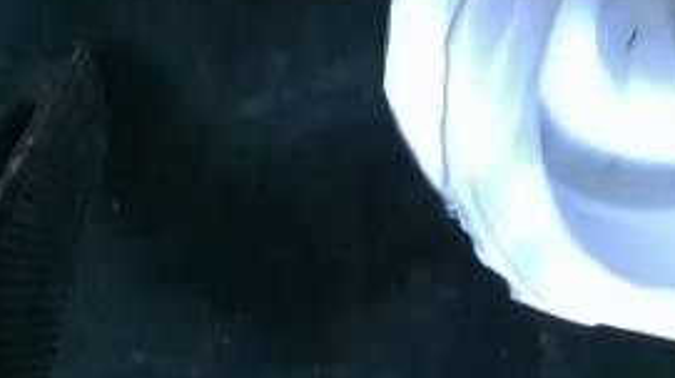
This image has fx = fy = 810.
farther from camera (the surface at (372, 182) vs the surface at (531, 369))	The surface at (531, 369)
true distance the surface at (68, 222) to the surface at (531, 369)	107 millimeters
the surface at (163, 336) to the surface at (419, 230) straight line	52 millimeters
distance from the surface at (464, 356) to the surface at (372, 182)	47 millimeters
